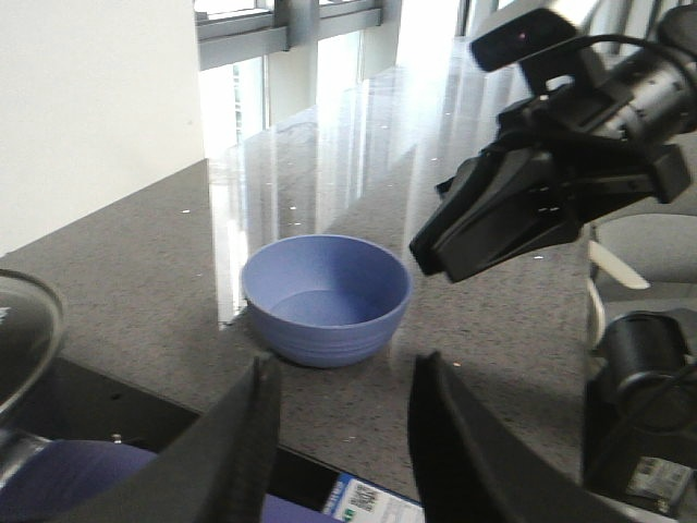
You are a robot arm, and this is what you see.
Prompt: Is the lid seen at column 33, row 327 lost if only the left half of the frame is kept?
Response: no

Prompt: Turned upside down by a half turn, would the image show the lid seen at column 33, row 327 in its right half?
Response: yes

